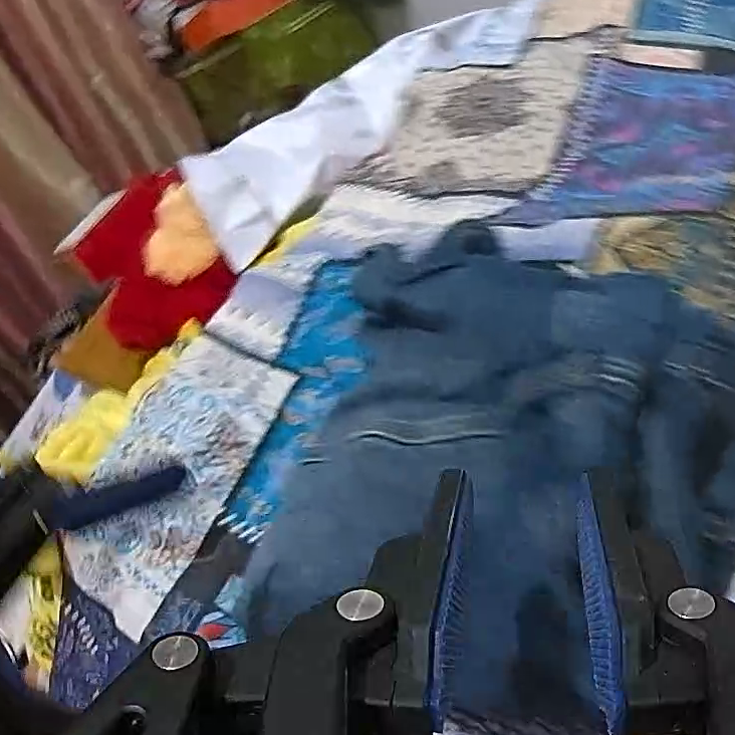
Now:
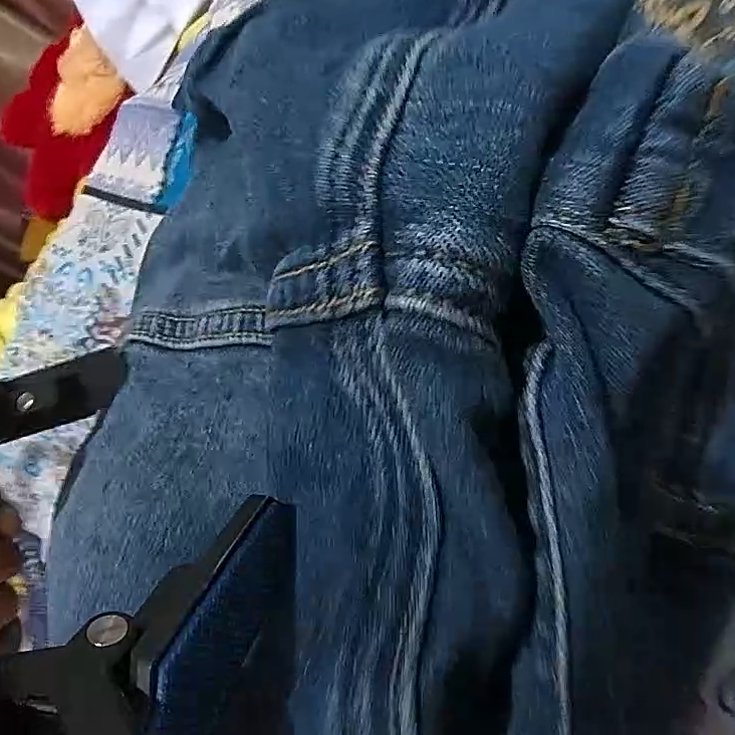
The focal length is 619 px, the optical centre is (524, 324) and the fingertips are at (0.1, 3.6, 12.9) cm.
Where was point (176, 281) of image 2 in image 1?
[387, 409]
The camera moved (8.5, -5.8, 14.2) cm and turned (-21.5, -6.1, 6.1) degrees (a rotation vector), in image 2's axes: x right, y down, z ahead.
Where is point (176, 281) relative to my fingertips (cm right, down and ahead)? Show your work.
In image 1: (387, 409)
Lens distortion: too large to triangulate
Depth ~ 17.5 cm
Right of the camera ~ -11.2 cm
Down from the camera ~ -1.4 cm
From the fingertips = (right, down, depth) - fingertips = (-11.2, -1.4, 17.5) - (0.1, 3.6, 12.9) = (-11.3, -5.0, 4.6) cm
Is that point where the fingertips would close? no
